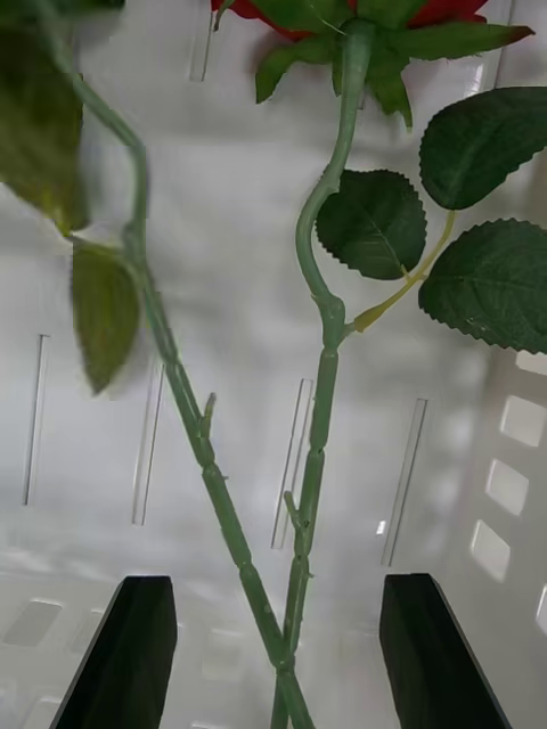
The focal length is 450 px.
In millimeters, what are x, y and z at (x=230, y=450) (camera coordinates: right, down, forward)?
(-15, 35, 186)

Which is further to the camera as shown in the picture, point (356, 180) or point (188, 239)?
point (188, 239)

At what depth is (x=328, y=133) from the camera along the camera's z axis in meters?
0.168

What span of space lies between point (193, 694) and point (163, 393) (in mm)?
110

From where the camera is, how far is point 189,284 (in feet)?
0.582

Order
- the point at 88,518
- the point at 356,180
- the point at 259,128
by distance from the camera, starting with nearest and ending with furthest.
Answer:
the point at 356,180 < the point at 259,128 < the point at 88,518

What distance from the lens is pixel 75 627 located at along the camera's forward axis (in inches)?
6.97

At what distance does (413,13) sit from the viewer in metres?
0.123

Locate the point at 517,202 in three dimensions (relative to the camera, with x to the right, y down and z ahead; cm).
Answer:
(9.6, -6.3, 17.0)

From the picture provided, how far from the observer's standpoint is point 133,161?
0.171 meters

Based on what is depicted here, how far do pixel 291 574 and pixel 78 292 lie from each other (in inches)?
5.77

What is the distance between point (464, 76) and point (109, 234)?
0.479 ft

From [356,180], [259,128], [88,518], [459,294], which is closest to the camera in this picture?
[459,294]

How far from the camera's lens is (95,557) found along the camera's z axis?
19.3cm

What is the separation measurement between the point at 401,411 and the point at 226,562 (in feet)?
0.323

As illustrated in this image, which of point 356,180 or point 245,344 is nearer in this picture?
point 356,180

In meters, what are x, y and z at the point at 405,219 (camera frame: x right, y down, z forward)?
(0.043, -0.046, 0.140)

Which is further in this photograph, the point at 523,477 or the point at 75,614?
the point at 75,614

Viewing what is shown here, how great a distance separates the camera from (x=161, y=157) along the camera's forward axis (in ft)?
0.560

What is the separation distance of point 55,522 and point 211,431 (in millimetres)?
80

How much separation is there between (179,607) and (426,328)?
0.512 ft

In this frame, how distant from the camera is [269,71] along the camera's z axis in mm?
159

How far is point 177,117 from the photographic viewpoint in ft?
0.553
